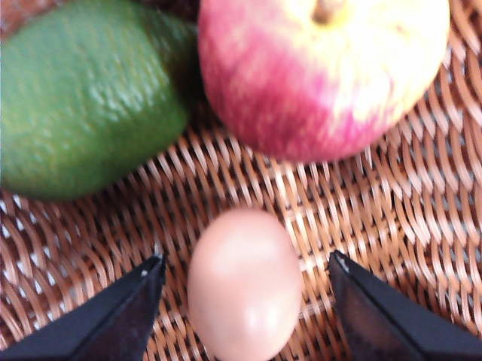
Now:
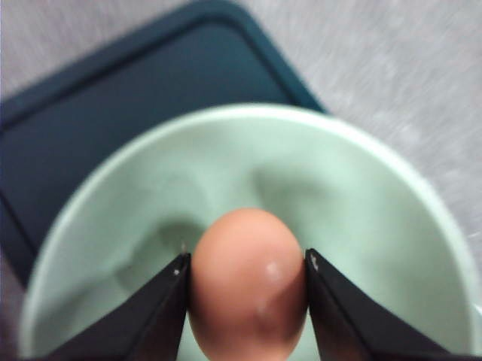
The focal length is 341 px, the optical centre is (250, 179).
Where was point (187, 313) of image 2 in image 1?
on the gripper
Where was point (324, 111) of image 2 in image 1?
out of view
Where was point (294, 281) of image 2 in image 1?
moved
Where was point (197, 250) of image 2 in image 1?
moved
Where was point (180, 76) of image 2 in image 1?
out of view
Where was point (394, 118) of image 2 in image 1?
out of view
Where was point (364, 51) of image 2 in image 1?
out of view
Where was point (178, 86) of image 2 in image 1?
out of view
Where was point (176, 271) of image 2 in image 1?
on the gripper
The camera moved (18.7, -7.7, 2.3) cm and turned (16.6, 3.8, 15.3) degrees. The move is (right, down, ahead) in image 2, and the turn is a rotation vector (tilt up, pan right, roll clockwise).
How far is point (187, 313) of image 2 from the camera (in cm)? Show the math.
Match in image 1: it moves with the camera, so can't triangulate
Depth ≈ 11.8 cm
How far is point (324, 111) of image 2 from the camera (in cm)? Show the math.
Match in image 1: out of view, so can't triangulate
Depth ≈ 17.8 cm
